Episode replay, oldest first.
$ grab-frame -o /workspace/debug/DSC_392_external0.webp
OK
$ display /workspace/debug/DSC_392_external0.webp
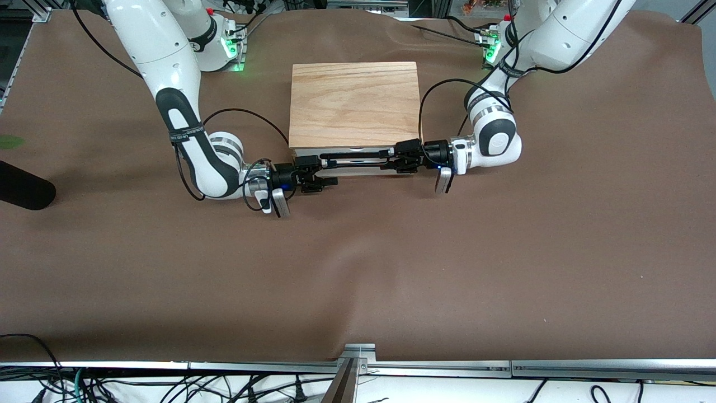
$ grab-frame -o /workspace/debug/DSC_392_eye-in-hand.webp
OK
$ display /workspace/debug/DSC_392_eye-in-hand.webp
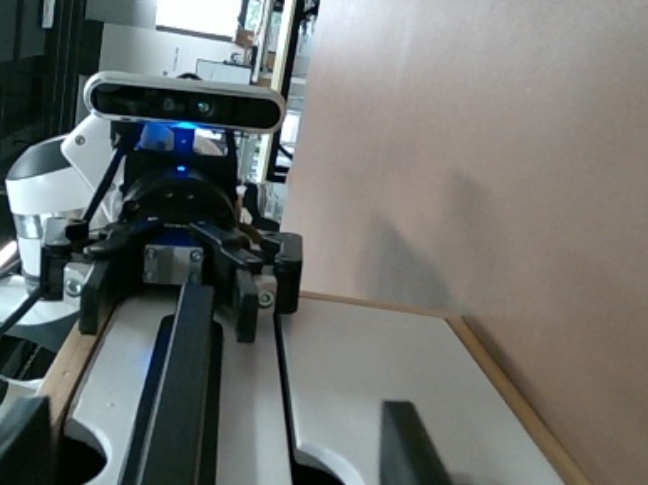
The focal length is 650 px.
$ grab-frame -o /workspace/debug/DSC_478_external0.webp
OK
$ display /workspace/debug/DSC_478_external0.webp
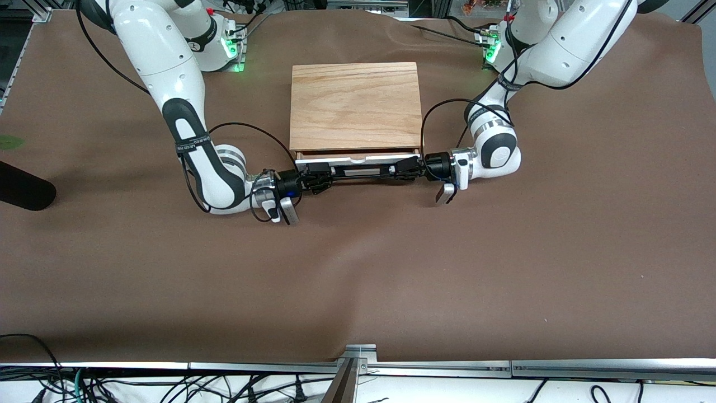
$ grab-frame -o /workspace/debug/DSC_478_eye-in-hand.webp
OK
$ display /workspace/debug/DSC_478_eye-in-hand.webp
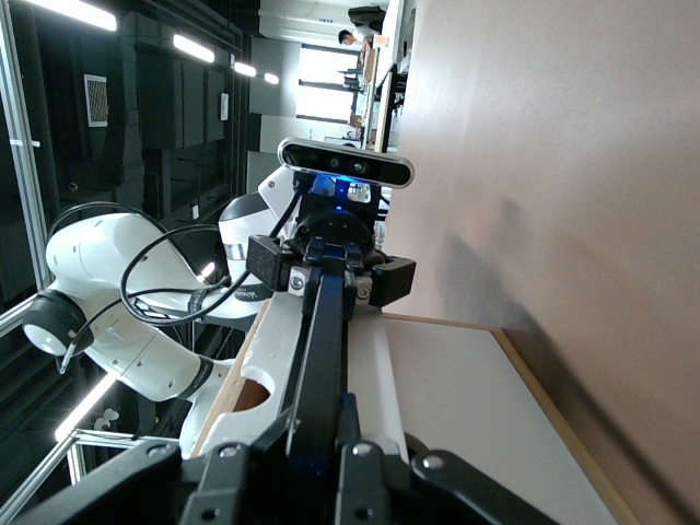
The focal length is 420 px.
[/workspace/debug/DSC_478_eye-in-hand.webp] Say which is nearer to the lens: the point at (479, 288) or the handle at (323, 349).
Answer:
The handle at (323, 349) is nearer the lens.
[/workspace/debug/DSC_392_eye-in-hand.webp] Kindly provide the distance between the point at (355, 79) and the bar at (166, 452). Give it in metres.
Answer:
~0.72 m
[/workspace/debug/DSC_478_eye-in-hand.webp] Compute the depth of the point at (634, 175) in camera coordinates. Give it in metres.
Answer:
Looks like 0.23 m.
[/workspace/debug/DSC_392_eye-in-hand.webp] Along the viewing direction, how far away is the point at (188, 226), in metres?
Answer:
0.33 m, roughly.
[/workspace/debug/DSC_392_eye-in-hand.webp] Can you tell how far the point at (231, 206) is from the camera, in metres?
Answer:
The camera is 0.34 m from the point at (231, 206).
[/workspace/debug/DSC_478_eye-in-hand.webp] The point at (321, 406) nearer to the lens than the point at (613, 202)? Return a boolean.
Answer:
True
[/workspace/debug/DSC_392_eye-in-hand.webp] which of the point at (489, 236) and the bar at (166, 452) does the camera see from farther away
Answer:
The point at (489, 236), it's more distant.
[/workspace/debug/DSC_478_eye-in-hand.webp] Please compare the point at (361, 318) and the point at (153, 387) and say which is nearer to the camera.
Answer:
Should be the point at (361, 318).
